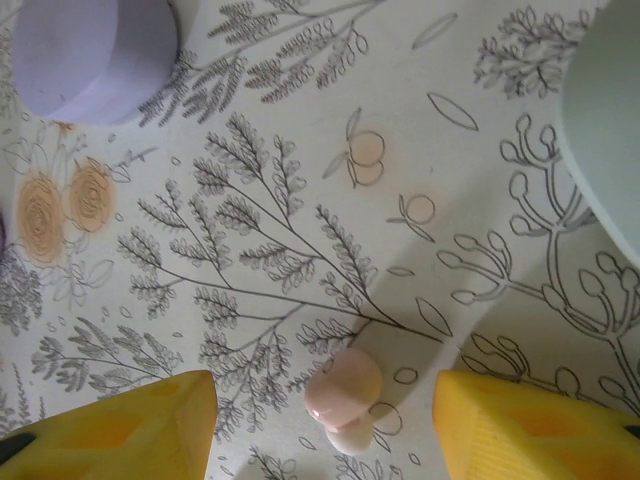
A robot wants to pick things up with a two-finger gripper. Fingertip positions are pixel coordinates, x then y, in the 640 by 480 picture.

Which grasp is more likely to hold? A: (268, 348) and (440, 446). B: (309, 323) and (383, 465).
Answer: A

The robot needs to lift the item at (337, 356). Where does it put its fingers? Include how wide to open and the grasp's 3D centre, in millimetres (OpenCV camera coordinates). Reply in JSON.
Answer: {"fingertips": [[284, 358], [418, 433]], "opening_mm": 41, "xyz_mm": [6, 40, 103]}

